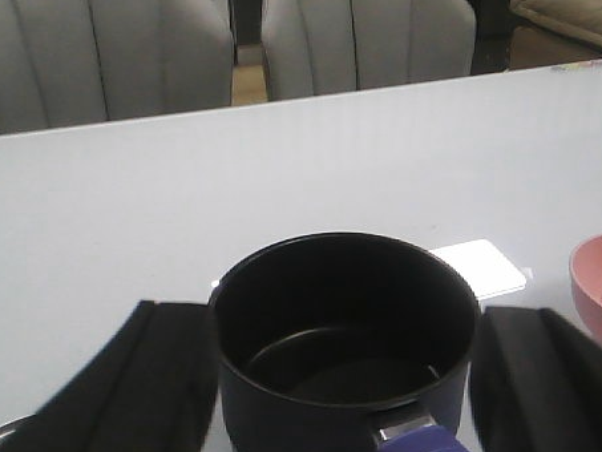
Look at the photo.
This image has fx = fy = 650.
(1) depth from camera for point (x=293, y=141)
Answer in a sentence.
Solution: From the viewpoint of this photo, point (x=293, y=141) is 83.2 cm away.
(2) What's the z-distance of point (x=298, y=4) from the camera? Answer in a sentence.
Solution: The distance from the camera to point (x=298, y=4) is 132.7 cm.
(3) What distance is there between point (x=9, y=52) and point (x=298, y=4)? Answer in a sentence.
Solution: The distance of point (x=9, y=52) from point (x=298, y=4) is about 54.7 cm.
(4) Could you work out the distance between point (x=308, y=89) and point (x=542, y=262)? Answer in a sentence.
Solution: From point (x=308, y=89) to point (x=542, y=262) it is 87.0 cm.
